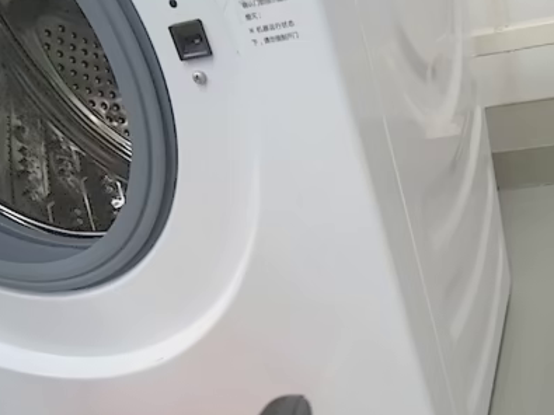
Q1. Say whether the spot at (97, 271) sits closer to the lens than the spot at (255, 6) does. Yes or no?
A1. No.

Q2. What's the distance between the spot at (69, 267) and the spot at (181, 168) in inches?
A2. 6.5in.

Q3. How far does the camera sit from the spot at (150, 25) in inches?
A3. 20.9in.

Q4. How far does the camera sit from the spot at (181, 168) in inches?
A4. 22.5in.

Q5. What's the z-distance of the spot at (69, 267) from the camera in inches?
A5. 26.1in.

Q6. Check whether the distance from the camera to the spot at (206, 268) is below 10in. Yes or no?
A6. No.

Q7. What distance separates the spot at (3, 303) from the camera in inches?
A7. 28.2in.

